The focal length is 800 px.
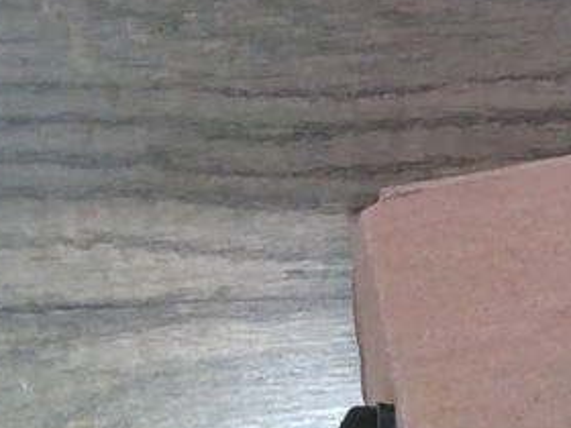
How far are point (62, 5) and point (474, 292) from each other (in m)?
0.141

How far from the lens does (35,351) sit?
206 millimetres

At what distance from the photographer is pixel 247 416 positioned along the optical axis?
203 millimetres

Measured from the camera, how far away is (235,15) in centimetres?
19.7

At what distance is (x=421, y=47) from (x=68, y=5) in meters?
0.086

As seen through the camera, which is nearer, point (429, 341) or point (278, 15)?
point (429, 341)

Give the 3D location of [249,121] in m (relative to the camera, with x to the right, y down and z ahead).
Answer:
(-0.008, -0.023, 0.198)

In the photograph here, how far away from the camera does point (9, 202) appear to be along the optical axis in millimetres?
204

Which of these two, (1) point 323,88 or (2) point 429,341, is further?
(1) point 323,88

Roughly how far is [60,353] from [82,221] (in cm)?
3.3

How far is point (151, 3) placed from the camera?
0.198 m

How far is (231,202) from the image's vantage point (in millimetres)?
200

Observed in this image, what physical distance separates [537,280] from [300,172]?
0.343 ft

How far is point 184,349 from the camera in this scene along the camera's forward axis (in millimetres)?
203

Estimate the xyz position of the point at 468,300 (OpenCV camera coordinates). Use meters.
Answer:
(0.023, 0.011, 0.098)

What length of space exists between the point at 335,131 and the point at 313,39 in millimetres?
23

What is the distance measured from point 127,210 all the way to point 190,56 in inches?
1.60

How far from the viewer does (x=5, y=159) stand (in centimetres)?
20.4

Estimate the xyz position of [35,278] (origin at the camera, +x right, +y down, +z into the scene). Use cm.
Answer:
(-6.0, 1.5, 20.5)

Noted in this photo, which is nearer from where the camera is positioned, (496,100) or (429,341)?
(429,341)

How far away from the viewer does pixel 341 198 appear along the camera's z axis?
0.198 metres
